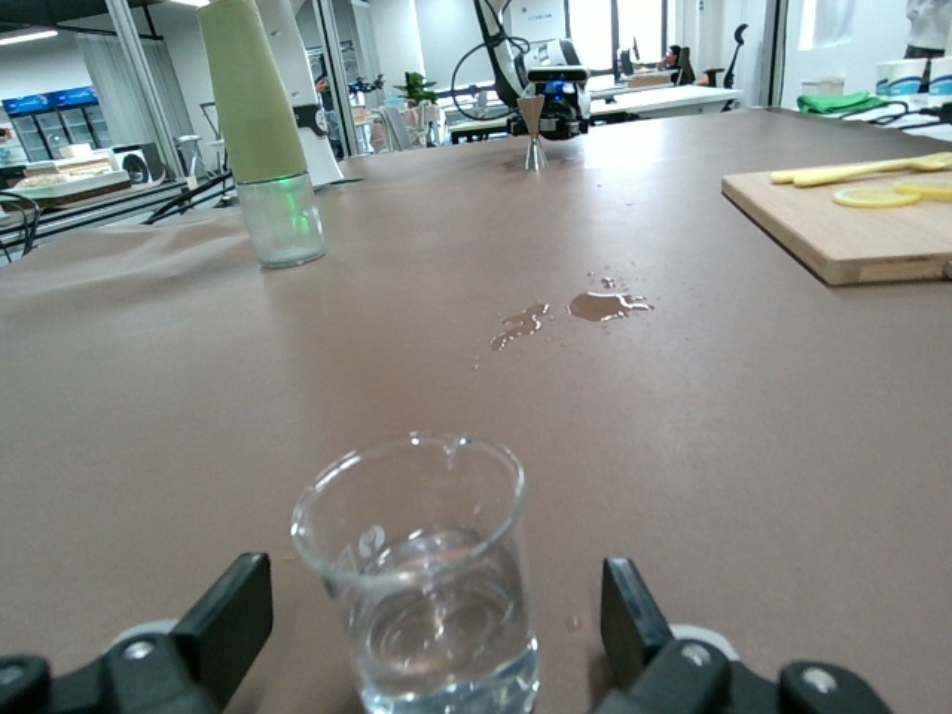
Let me know the depth of the cup at (408, 528). Measure in centimeters. Reply in plain English.
From where the picture was taken, the cup at (408, 528) is about 19.8 centimeters away.
Operator question: is the cup at (408, 528) on the right of the gripper?
No.
